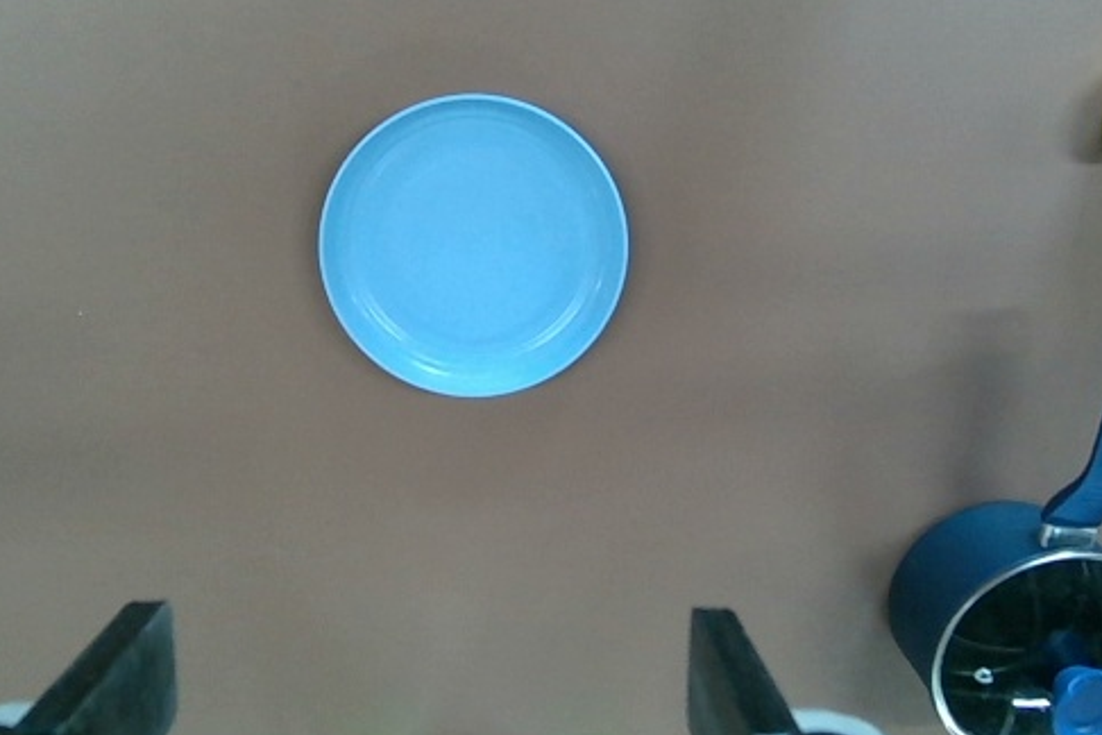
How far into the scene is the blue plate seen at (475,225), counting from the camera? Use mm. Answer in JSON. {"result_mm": 583}
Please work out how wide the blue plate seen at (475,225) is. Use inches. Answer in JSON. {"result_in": 7.9}
